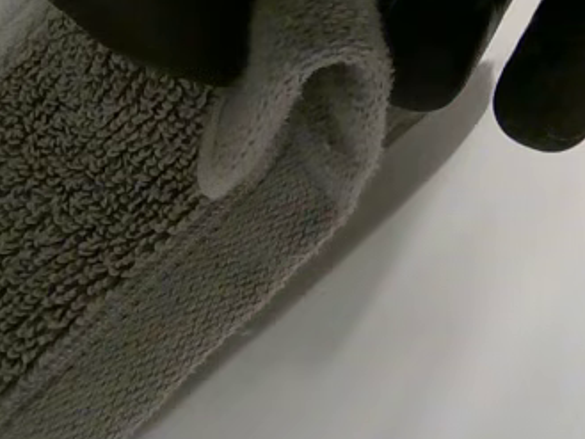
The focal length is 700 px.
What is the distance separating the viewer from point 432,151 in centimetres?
23.9

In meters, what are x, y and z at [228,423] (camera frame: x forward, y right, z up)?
(0.178, -0.015, -0.050)

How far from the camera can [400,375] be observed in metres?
0.205

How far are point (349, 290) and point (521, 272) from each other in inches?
2.71

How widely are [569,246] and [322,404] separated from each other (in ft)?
0.387

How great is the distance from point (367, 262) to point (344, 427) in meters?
0.048

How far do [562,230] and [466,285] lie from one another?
0.054 m

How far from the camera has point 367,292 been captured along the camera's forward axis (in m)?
0.209

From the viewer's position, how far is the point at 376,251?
8.48 inches

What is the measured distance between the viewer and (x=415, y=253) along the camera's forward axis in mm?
221

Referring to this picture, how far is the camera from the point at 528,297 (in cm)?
23.5

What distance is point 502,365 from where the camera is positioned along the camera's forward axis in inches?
8.74

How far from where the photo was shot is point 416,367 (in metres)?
0.208

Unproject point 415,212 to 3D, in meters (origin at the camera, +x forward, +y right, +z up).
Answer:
(0.227, 0.040, 0.003)

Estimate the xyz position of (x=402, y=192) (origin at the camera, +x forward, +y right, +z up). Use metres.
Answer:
(0.228, 0.036, 0.009)

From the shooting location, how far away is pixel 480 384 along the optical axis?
0.708ft

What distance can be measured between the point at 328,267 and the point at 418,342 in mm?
35
